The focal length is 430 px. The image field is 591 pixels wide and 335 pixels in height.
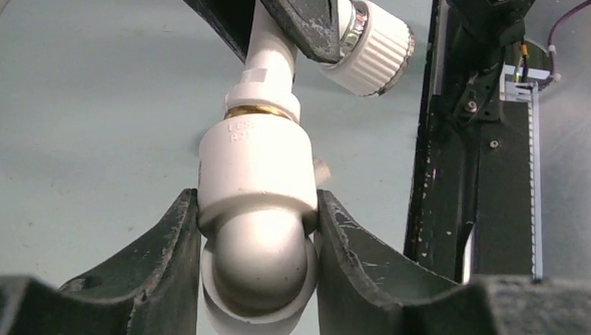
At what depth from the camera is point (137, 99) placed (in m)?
0.60

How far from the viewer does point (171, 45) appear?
0.64m

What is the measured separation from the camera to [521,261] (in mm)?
481

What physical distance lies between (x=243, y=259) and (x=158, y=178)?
0.46 m

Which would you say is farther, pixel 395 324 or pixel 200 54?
pixel 200 54

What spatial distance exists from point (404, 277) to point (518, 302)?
4.4 centimetres

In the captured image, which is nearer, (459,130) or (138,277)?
(138,277)

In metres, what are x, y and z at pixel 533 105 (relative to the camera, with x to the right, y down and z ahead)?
(0.303, -0.079, 0.561)

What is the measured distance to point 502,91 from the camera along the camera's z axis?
0.57 meters

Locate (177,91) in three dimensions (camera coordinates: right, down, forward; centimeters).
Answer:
(-16.9, -10.9, 60.5)

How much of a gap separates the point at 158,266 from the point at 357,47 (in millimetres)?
128

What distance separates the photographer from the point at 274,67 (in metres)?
0.15

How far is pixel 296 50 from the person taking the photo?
16.1 centimetres

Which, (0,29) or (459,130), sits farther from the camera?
(0,29)

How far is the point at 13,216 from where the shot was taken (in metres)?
0.54

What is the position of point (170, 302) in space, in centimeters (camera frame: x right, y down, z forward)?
(-2.3, 2.4, 7.8)

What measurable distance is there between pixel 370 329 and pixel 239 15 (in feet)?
0.46

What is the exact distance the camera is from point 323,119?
57.3 centimetres

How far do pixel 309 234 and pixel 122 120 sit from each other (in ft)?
1.72

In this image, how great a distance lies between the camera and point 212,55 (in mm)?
629

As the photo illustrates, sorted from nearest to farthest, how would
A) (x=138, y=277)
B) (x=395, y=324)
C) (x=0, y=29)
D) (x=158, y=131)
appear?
(x=395, y=324), (x=138, y=277), (x=158, y=131), (x=0, y=29)

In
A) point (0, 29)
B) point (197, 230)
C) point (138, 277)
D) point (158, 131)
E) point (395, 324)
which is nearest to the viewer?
point (395, 324)

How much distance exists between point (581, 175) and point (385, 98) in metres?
0.24
